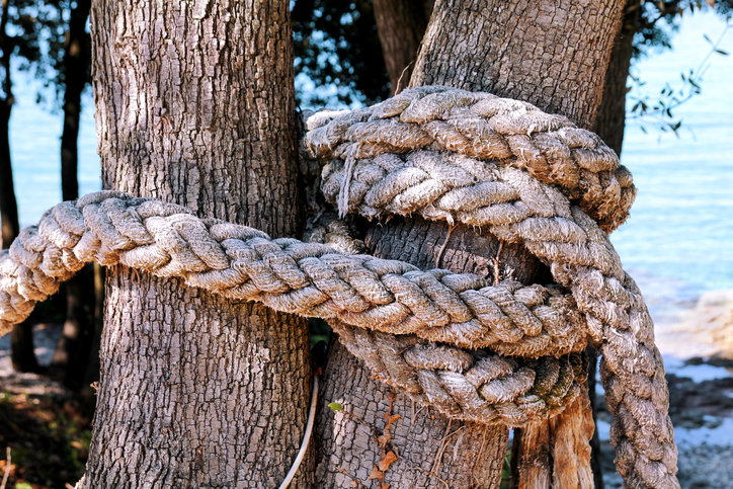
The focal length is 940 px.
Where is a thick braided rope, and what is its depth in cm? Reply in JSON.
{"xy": [456, 156], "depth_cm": 124.6}
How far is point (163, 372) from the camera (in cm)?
123.9
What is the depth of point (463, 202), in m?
1.210
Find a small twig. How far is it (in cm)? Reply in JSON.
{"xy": [443, 247], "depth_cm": 127.2}
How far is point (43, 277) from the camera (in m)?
1.308
